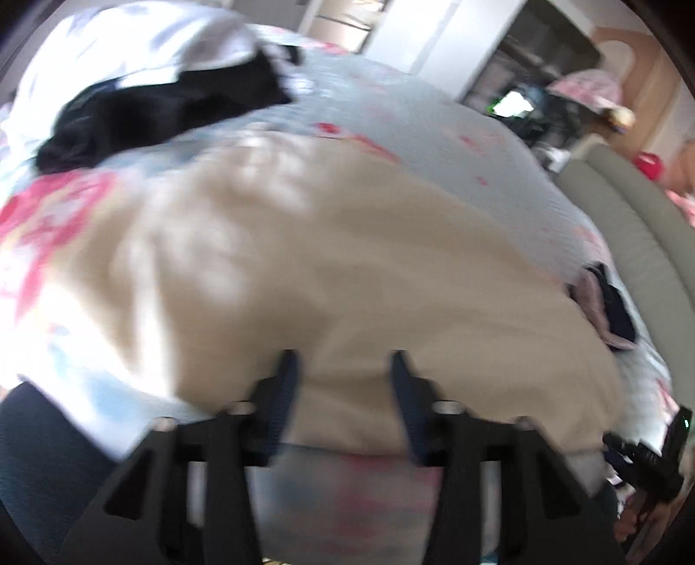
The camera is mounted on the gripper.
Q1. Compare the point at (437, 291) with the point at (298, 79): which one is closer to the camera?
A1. the point at (437, 291)

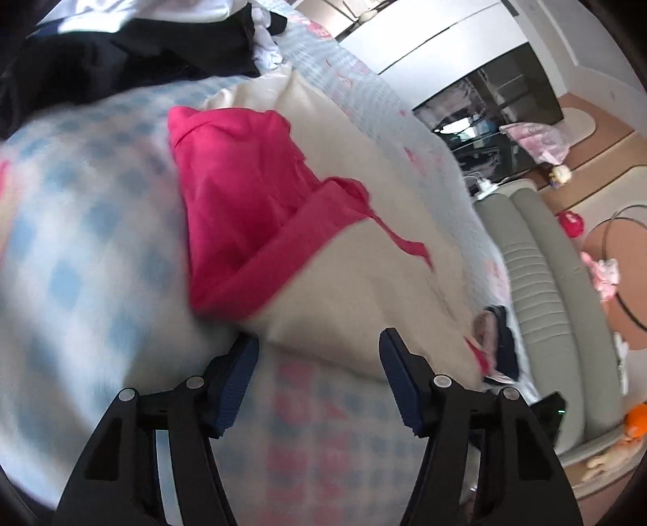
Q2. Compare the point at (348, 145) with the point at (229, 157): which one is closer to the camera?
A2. the point at (229, 157)

